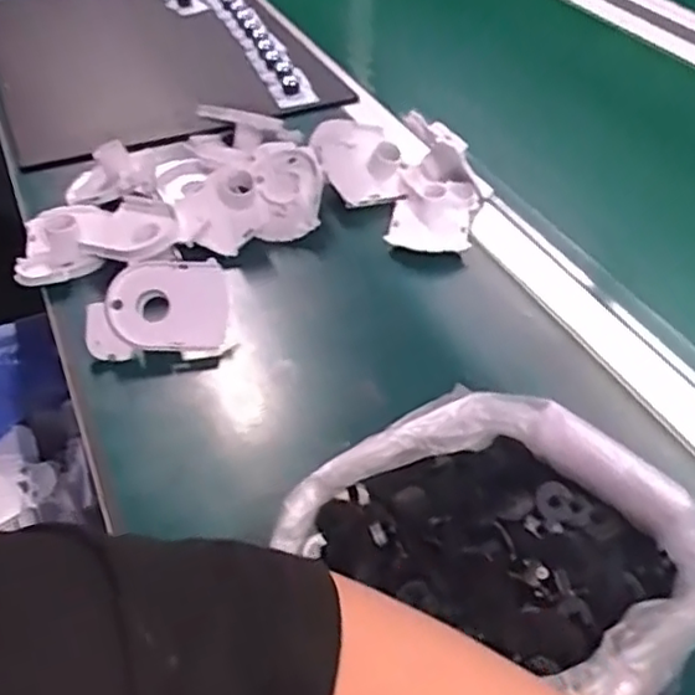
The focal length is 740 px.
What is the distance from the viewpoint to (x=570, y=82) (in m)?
1.463

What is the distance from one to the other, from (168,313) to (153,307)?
0.012m

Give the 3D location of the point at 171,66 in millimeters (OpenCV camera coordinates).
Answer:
(-262, -419, 1101)

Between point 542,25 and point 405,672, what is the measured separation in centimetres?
138.3

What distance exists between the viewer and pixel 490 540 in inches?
14.55

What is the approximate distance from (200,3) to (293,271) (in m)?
0.528

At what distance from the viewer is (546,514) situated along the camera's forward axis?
37.6 centimetres

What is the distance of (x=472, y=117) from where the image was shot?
1540 millimetres

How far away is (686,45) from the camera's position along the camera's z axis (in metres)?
1.240

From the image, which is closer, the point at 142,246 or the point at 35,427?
the point at 142,246

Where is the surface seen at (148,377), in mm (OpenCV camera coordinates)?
(-141, 22, 523)

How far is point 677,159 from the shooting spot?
1485mm

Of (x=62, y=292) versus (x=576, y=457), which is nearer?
(x=576, y=457)

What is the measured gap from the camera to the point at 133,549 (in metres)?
0.250

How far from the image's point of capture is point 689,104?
1413mm

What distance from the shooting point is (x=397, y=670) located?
247mm

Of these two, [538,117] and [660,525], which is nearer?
[660,525]

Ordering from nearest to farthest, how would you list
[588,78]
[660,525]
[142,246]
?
[660,525]
[142,246]
[588,78]

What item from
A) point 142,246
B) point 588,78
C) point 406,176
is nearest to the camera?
point 142,246

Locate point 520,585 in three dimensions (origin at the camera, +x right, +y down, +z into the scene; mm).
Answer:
(84, 115, 358)

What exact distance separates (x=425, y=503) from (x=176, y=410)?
208 millimetres

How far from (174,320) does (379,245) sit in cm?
18.4

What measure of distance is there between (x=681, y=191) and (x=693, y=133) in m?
0.132
